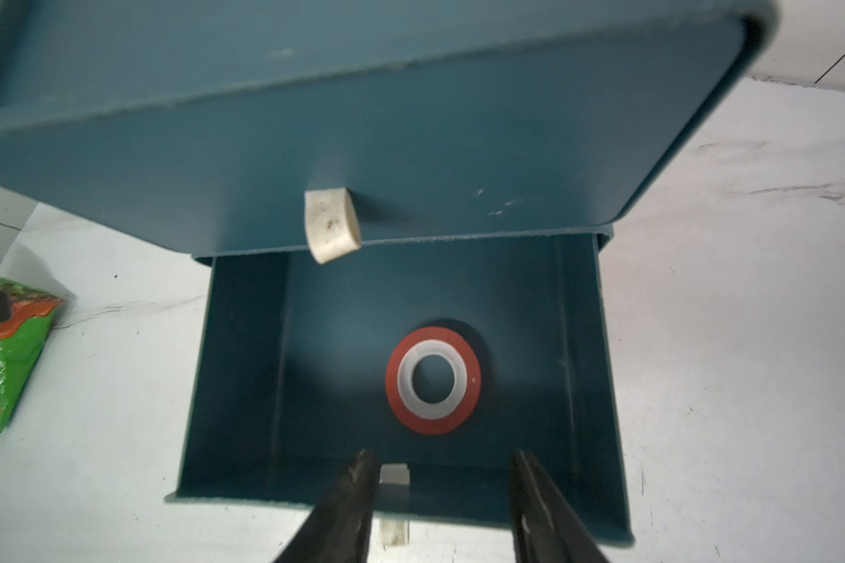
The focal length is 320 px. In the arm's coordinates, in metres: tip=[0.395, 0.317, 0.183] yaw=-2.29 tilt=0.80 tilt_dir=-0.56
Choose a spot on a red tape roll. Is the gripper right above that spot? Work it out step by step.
Red tape roll: at (420, 424)
Spot straight below the gripper: (478, 427)
Error right in the image ≈ -0.022 m
Error up in the image ≈ 0.007 m
Image right, in the arm's axes = (cos(yaw), sin(yaw)) = (cos(-2.29), sin(-2.29)) = (-0.659, -0.752)
Image up, in the arm's axes = (-sin(yaw), cos(yaw)) = (0.752, -0.659)
Move = error right × image right + error up × image up = -0.022 × (-0.659, -0.752) + 0.007 × (0.752, -0.659) = (0.020, 0.012) m
New position = tip + move = (0.395, 0.317) + (0.020, 0.012) = (0.415, 0.329) m
Length of the move = √(0.020² + 0.012²) = 0.023 m
Lined up (within 0.02 m)? 0.023 ≥ 0.02, so no
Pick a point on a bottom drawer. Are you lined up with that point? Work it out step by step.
Bottom drawer: at (306, 325)
Spot straight below the gripper: (478, 427)
Error right in the image ≈ -0.090 m
Error up in the image ≈ 0.056 m
Image right, in the arm's axes = (cos(yaw), sin(yaw)) = (cos(-2.29), sin(-2.29)) = (-0.659, -0.752)
Image up, in the arm's axes = (-sin(yaw), cos(yaw)) = (0.752, -0.659)
Move = error right × image right + error up × image up = -0.090 × (-0.659, -0.752) + 0.056 × (0.752, -0.659) = (0.101, 0.031) m
New position = tip + move = (0.395, 0.317) + (0.101, 0.031) = (0.496, 0.348) m
Length of the move = √(0.101² + 0.031²) = 0.106 m
Lined up (within 0.02 m)? 0.106 ≥ 0.02, so no
